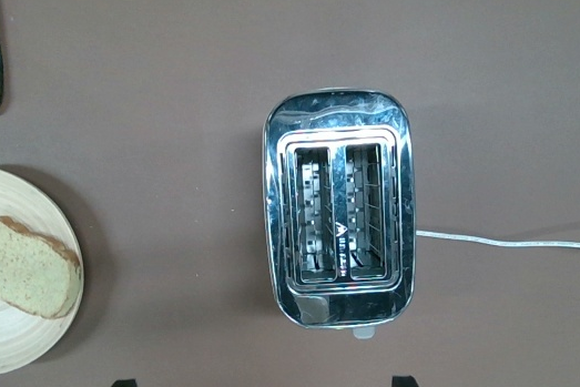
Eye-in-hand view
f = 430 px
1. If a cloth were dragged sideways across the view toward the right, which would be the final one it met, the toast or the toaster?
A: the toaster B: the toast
A
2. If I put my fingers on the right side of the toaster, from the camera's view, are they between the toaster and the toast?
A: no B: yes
A
